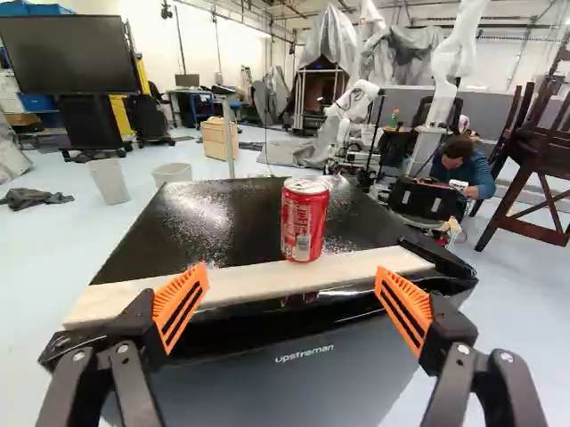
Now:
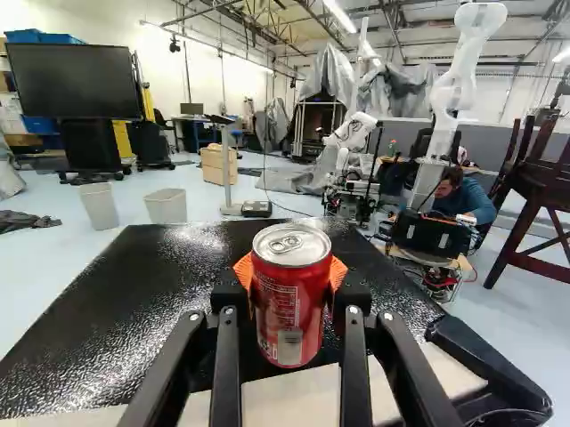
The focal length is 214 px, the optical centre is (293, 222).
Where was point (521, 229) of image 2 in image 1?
[513, 194]
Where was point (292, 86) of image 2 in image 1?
[291, 52]
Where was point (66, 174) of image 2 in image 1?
[69, 152]
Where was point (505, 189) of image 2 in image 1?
[502, 157]
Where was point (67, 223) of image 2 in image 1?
[79, 199]
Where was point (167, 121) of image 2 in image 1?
[163, 94]
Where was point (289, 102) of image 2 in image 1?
[289, 70]
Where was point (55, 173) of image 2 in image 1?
[58, 151]
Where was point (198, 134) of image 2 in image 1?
[195, 108]
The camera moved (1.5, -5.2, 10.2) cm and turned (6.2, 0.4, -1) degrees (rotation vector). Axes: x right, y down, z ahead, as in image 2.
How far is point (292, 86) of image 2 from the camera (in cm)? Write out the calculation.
Match in image 1: (291, 52)
Lens distortion: small
Without the rotation = (291, 52) rotated by (-6.2, -0.4, 1) degrees = (292, 87)
Shift in y = 87 - 86 = 1 px, too small to triangulate
Depth by eye ≈ 795.2 cm
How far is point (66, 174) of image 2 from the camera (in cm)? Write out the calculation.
Match in image 1: (69, 152)
Lens distortion: too large to triangulate
Depth by eye ≈ 347.3 cm
